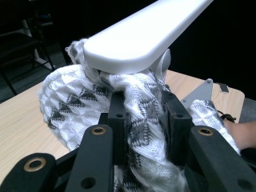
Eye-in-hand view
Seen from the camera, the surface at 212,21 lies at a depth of 102.7 cm.
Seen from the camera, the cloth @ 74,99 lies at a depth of 12.9 cm.
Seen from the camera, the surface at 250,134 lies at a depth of 32.1 cm.
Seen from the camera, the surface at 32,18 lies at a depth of 143.6 cm.
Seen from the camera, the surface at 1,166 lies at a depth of 35.5 cm.
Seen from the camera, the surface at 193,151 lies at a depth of 7.0 cm.
